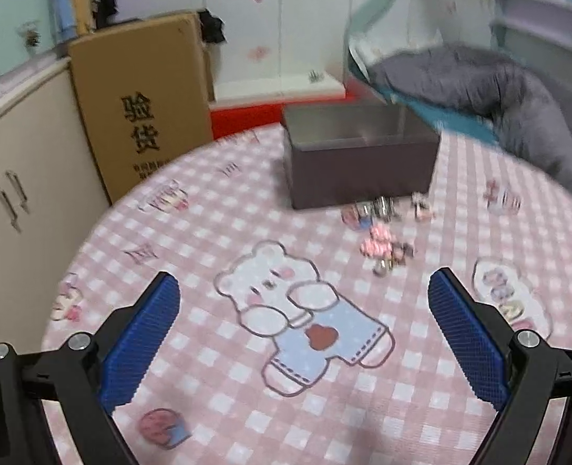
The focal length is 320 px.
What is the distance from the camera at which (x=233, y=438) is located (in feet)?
0.516

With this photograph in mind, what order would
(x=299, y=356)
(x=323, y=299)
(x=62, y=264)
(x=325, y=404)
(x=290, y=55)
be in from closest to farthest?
1. (x=325, y=404)
2. (x=299, y=356)
3. (x=323, y=299)
4. (x=62, y=264)
5. (x=290, y=55)

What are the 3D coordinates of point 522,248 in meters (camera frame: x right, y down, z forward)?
(0.218, 0.024, 0.245)

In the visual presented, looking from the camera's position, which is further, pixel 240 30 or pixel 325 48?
pixel 325 48

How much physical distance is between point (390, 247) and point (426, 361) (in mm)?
106

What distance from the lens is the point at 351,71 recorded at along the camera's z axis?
1.600 meters

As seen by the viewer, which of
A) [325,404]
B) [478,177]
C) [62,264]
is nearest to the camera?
[325,404]

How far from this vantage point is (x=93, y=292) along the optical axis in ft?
0.762

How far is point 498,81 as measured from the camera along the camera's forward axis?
0.938 metres

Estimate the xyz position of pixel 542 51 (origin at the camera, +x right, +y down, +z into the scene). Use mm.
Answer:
(1590, -1051, 1297)

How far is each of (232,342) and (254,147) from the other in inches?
10.14

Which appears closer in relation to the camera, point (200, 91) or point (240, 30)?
point (200, 91)

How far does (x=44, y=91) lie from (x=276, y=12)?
1226mm

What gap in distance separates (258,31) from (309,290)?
5.362 feet

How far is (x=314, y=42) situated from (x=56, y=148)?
1.398m

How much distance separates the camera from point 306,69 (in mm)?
1649

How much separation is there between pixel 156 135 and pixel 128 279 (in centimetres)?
92.8

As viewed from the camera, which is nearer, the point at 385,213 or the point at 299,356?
the point at 299,356

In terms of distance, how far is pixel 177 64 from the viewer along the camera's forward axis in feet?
2.901

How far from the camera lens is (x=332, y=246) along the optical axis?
0.878ft

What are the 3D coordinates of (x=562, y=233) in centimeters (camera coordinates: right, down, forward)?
(29.0, 1.4, 25.2)

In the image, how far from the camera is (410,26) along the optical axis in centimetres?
153.3

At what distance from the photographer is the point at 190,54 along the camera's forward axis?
2.861 feet
